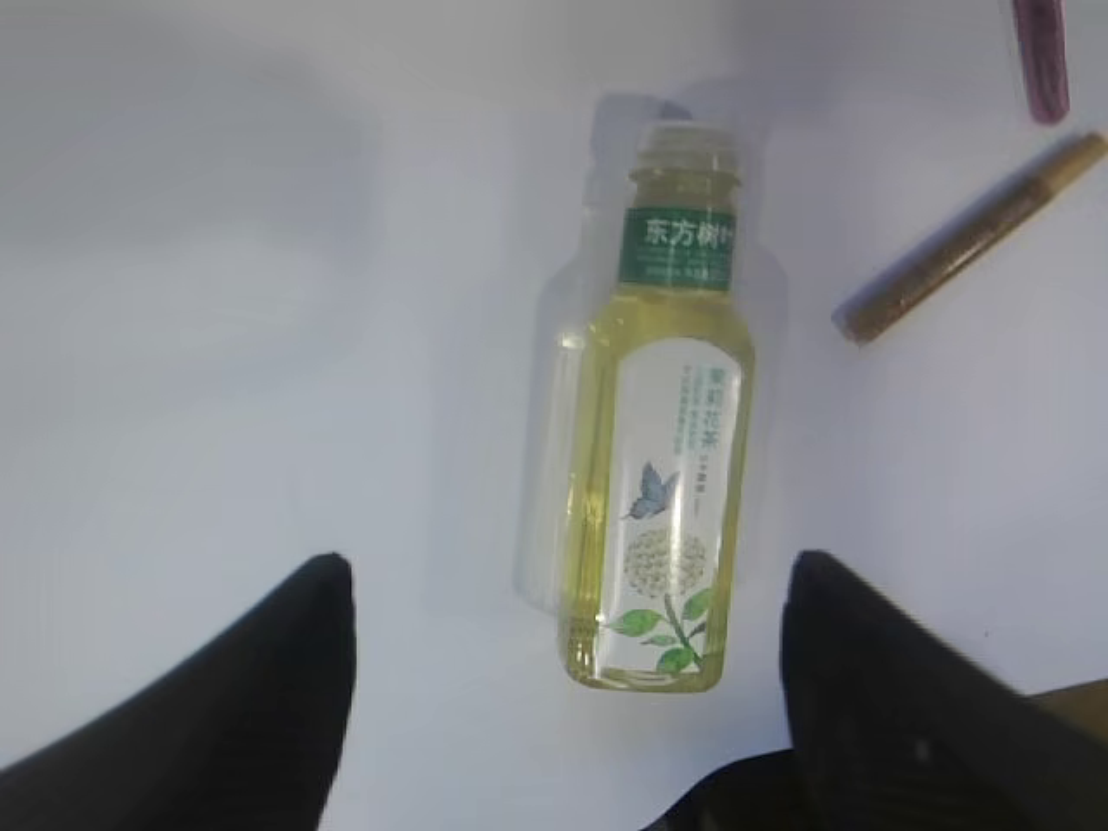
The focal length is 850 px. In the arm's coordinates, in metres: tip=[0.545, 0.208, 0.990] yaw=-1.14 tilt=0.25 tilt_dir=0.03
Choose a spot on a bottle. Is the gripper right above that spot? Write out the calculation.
Bottle: pixel (667, 450)
Where the gripper would land: (506, 391)
Gap right in the image ≈ 0.052 m
Gap up in the image ≈ -0.012 m
Image right, in the arm's axes = (cos(yaw), sin(yaw)) = (cos(-1.14), sin(-1.14)) = (0.418, -0.909)
Image up, in the arm's axes = (-sin(yaw), cos(yaw)) = (0.909, 0.418)
Move = gap right × image right + gap up × image up = 0.052 × (0.418, -0.909) + (-0.012) × (0.909, 0.418) = (0.011, -0.052) m
New position = tip + move = (0.545, 0.208) + (0.011, -0.052) = (0.556, 0.156) m
Length of the move = √(0.011² + (-0.052)²) = 0.053 m
Lined up (within 0.02 m)? 0.053 ≥ 0.02, so no
